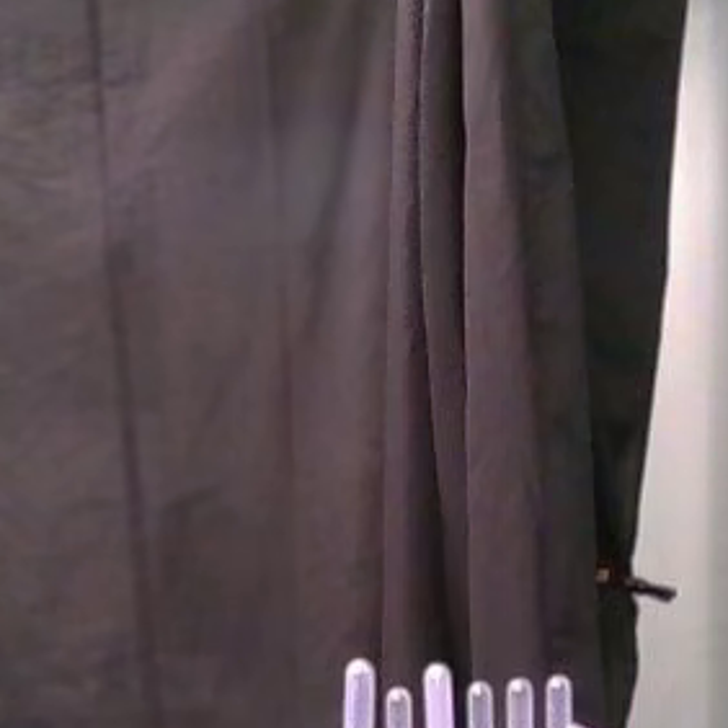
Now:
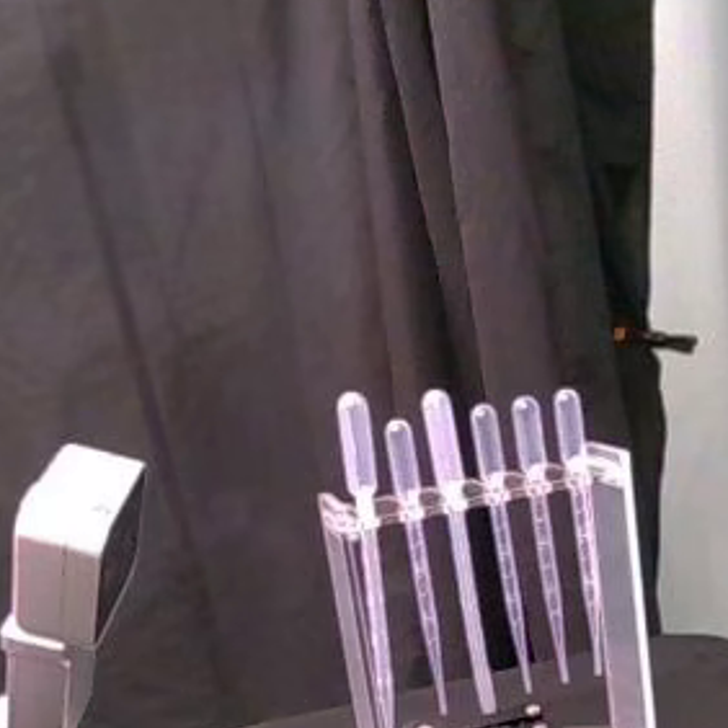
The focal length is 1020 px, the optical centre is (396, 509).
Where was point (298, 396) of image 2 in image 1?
[289, 592]
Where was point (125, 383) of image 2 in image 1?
[121, 556]
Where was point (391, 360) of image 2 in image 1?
[384, 578]
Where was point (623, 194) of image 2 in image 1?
[620, 449]
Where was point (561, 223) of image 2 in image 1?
[563, 482]
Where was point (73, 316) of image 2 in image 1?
[82, 485]
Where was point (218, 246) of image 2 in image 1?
[232, 441]
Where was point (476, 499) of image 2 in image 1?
out of view
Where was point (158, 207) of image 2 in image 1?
[182, 397]
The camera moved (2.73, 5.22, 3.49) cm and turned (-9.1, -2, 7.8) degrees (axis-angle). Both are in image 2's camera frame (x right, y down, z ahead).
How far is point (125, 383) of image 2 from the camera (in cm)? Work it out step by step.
In image 1: (121, 556)
Lens distortion: small
Corrected for the turn = (121, 556) rotated by (9.1, 2, -7.8) degrees = (156, 429)
Shift in y = 429 − 383 = 46 px
Pixels from centre = 429 − 509 = -80 px
Depth = (focal length × move down − pixels from centre × move ahead) / shift = (1020 × 5.22 − (-80) × 3.49) / 46 = (5324.4 − (-279.2)) / 46 = 5603.6 / 46 = 121.8 cm
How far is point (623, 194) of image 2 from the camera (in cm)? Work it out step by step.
In image 1: (620, 449)
Lens distortion: small
Corrected for the turn = (620, 449) rotated by (9.1, 2, -7.8) degrees = (642, 249)
Shift in y = 249 − 194 = 55 px
Pixels from centre = 249 − 509 = -260 px
Depth = (focal length × move down − pixels from centre × move ahead) / shift = (1020 × 5.22 − (-260) × 3.49) / 55 = (5324.4 − (-907.4)) / 55 = 6231.8 / 55 = 113.3 cm
